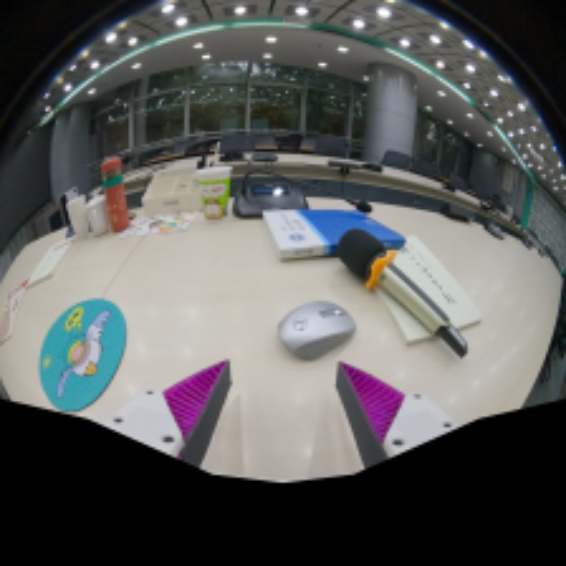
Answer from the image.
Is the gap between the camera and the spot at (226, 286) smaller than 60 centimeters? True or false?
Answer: True.
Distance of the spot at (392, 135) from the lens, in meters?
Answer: 2.745 meters.
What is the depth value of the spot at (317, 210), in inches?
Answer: 22.1 inches.
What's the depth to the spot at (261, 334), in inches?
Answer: 10.5 inches.
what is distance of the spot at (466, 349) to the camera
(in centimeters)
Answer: 20.7 centimeters.
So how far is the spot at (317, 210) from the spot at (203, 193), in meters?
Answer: 0.294 meters.
